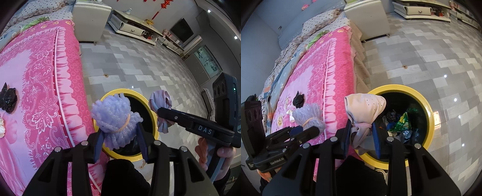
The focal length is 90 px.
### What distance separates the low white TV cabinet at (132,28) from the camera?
4.8 ft

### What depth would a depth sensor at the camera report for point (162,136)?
3.2 ft

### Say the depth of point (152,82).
4.2 ft

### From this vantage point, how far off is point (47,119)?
0.5 ft

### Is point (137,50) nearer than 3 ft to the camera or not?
no

